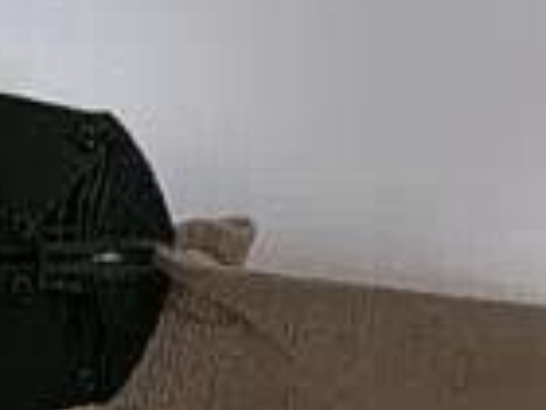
<question>Roughly how far is pixel (512, 275) from pixel (508, 244) in the actual scene? Give it in mm.</question>
<answer>My estimate is 13 mm.</answer>
<question>What's the z-distance of pixel (360, 205) from the camera? Give it in mm.</question>
<answer>Roughly 304 mm from the viewpoint.</answer>
<question>Distance of pixel (173, 130) from the lens? Give it in mm.</question>
<answer>Somewhere near 307 mm.</answer>
<question>Guess how far pixel (512, 275) is from the lens. Give it in mm.</question>
<answer>Pixel (512, 275) sits about 298 mm away.</answer>
<question>Say the depth of pixel (442, 154). Give it in mm.</question>
<answer>The depth is 321 mm.</answer>
<question>If I'm looking through this camera, how far away is pixel (169, 48)? Give it in mm.</question>
<answer>Pixel (169, 48) sits about 326 mm away.</answer>
